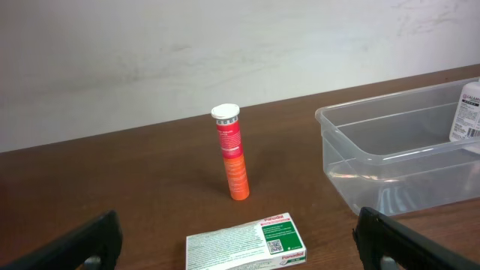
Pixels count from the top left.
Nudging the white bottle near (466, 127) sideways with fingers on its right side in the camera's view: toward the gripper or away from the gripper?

toward the gripper

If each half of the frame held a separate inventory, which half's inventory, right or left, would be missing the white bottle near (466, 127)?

left

